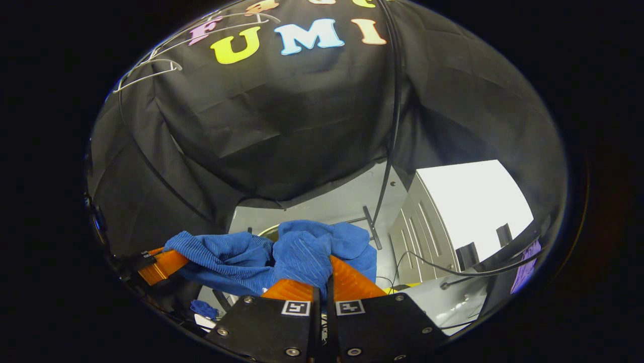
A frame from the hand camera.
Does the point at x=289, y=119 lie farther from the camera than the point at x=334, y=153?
Nope
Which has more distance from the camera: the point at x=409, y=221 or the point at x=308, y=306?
point at x=409, y=221
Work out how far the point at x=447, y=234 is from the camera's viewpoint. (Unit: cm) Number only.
29.1
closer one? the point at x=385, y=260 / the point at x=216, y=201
point at x=385, y=260
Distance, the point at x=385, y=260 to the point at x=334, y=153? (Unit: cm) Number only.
84.0
